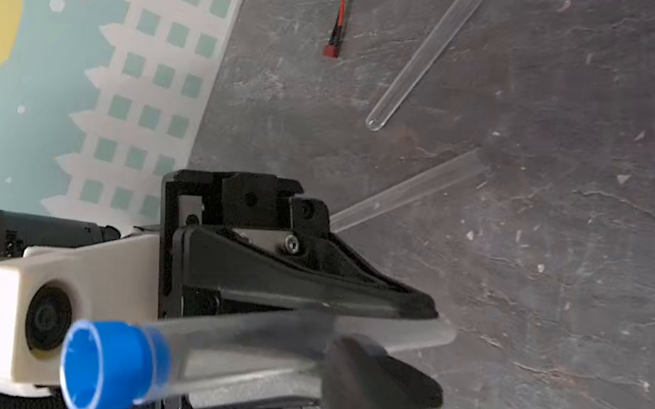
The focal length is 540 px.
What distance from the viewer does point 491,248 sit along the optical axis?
436mm

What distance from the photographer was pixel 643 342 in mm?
377

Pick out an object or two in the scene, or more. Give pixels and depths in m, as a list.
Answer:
- stopper [104, 372]: 0.108 m

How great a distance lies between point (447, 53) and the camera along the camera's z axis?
480mm

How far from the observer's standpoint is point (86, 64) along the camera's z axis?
0.66 meters

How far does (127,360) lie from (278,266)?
0.08 meters

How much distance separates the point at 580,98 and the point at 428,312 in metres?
0.28

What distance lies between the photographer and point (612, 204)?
1.290ft

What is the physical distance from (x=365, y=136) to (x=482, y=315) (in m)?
0.16

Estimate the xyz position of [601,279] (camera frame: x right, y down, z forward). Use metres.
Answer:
(0.143, 0.032, 0.393)

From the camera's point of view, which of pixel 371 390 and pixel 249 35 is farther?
pixel 249 35

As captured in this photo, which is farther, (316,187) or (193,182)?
(316,187)

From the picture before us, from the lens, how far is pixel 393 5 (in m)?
0.53

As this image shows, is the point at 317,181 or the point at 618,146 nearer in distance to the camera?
the point at 618,146

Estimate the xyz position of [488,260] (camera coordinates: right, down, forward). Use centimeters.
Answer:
(9.8, 2.9, 43.7)

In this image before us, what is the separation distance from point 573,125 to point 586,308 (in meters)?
0.10

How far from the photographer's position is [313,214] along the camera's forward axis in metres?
0.25

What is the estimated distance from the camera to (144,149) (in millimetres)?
763
